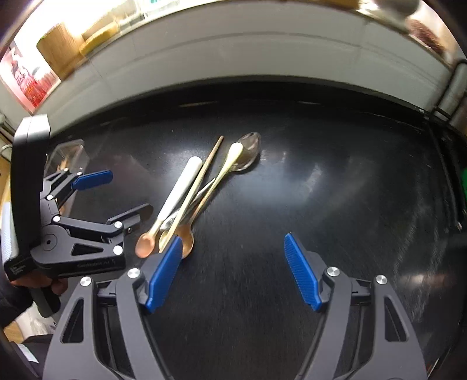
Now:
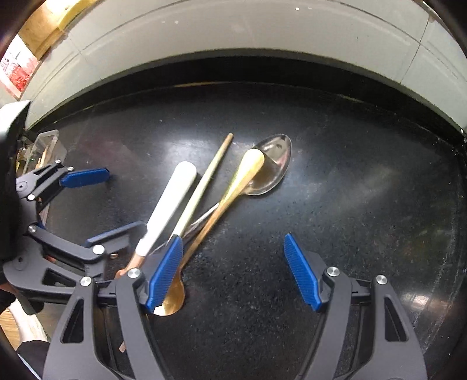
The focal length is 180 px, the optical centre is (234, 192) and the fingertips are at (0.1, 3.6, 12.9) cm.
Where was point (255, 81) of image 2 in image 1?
[236, 99]
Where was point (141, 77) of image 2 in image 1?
[153, 99]
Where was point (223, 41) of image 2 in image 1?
[211, 72]
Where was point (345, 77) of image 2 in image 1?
[299, 87]
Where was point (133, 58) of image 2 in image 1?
[146, 84]
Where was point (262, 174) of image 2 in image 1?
[242, 157]
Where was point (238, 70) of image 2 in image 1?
[224, 92]
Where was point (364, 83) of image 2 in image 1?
[315, 90]
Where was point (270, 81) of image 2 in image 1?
[246, 98]
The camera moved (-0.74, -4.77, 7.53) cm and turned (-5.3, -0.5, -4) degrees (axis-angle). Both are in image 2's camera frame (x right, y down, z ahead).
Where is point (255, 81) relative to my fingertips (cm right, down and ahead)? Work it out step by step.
In image 1: (236, 99)
Lens distortion: too large to triangulate
Depth by eye ≈ 18.2 cm
Right of the camera ≈ 2.4 cm
Down from the camera ≈ -13.1 cm
From the fingertips = (right, down, depth) - fingertips = (2.4, -13.1, 18.2) - (0.1, 3.6, 12.9) = (2.3, -16.7, 5.3) cm
Between the fingers? no
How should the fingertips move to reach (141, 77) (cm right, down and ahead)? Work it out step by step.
In image 1: (153, 99)
Lens distortion: too large to triangulate
Depth by eye ≈ 18.7 cm
Right of the camera ≈ -12.9 cm
Down from the camera ≈ -15.9 cm
From the fingertips = (right, down, depth) - fingertips = (-12.9, -15.9, 18.7) - (0.1, 3.6, 12.9) = (-13.0, -19.5, 5.8) cm
Between the fingers? no
